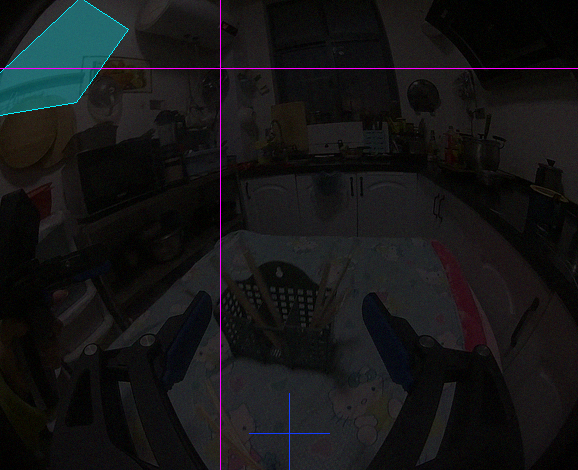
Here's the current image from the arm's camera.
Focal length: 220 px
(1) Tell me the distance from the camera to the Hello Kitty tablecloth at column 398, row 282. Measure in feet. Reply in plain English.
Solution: The image puts the Hello Kitty tablecloth at column 398, row 282 at a depth of 1.6 feet.
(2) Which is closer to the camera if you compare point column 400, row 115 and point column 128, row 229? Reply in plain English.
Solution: Measured from the camera, the closer of point column 400, row 115 and point column 128, row 229 is point column 128, row 229.
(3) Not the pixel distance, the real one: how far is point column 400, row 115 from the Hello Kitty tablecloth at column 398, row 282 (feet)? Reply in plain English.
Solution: The vector from point column 400, row 115 to the Hello Kitty tablecloth at column 398, row 282 has a length of 5.6 feet.
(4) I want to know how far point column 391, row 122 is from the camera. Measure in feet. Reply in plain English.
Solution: Along the camera's viewing axis, point column 391, row 122 is 4.9 feet out.
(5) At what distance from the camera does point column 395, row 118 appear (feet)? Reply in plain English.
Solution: The depth at point column 395, row 118 is 4.9 feet.
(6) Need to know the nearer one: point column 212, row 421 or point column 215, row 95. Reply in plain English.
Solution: In the comparison between point column 212, row 421 and point column 215, row 95, the closer to the camera is point column 212, row 421.
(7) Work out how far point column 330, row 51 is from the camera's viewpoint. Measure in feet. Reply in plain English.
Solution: In this image, the depth of point column 330, row 51 is roughly 5.0 feet.
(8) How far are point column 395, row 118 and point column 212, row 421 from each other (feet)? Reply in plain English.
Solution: The distance of point column 395, row 118 from point column 212, row 421 is about 6.7 feet.
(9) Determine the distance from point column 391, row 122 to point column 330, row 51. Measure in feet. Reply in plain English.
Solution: Between point column 391, row 122 and point column 330, row 51, the distance is 3.1 feet.
